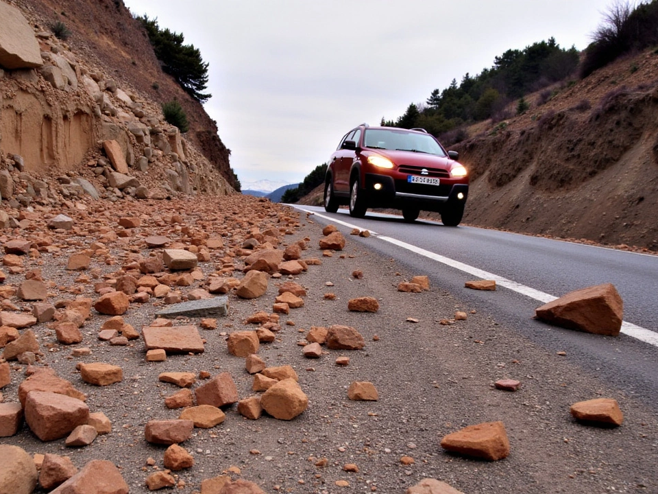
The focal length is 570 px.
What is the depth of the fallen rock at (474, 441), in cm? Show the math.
Edges: (442, 447), (507, 434)
Actual size ≈ 22.5 cm
Size in pixels = √((507 − 442)² + (447 − 434)²) = 66 px
Distance from the camera = focal length × actual size / size in pixels = 570 × 22.5 / 66 = 194.3 cm
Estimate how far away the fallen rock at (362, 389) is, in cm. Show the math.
Edges: (347, 392), (377, 392)
Actual size ≈ 13.0 cm
Size in pixels = 377 − 347 = 30 px
Distance from the camera = focal length × actual size / size in pixels = 570 × 13.0 / 30 = 247.0 cm
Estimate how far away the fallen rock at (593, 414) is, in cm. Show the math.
Edges: (570, 413), (622, 413)
Actual size ≈ 19.6 cm
Size in pixels = 622 − 570 = 52 px
Distance from the camera = focal length × actual size / size in pixels = 570 × 19.6 / 52 = 214.8 cm
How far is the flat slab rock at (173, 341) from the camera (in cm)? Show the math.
Edges: (144, 340), (201, 339)
Actual size ≈ 30.7 cm
Size in pixels = √((201 − 144)² + (340 − 339)²) = 57 px
Distance from the camera = focal length × actual size / size in pixels = 570 × 30.7 / 57 = 307.0 cm
